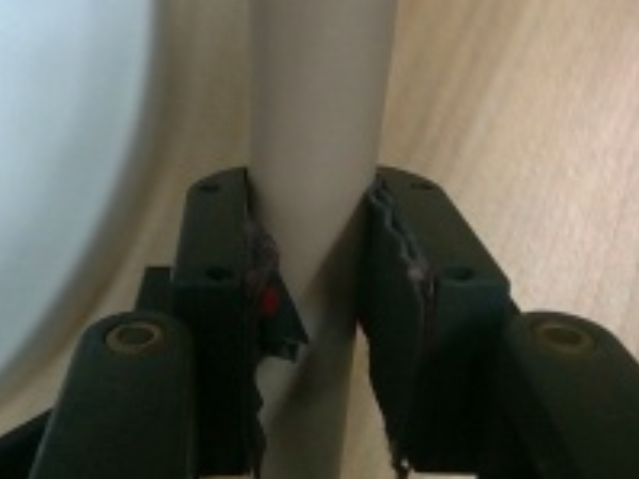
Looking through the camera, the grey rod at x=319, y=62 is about 80 mm away.
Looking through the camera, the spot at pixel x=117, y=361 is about 69 mm away.
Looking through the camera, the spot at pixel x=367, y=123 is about 88 mm away.
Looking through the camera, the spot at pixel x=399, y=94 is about 143 mm away.
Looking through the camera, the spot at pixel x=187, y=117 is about 143 mm away.
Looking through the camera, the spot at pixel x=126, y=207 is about 139 mm away.
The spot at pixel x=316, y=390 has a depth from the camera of 104 mm.
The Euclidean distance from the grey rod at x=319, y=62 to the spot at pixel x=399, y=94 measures 66 mm.
